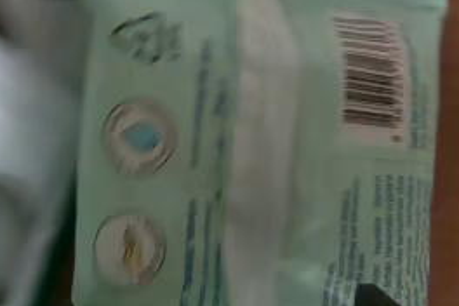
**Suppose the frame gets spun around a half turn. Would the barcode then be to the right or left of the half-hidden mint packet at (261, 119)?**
left

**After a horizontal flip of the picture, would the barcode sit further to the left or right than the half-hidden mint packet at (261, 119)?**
left

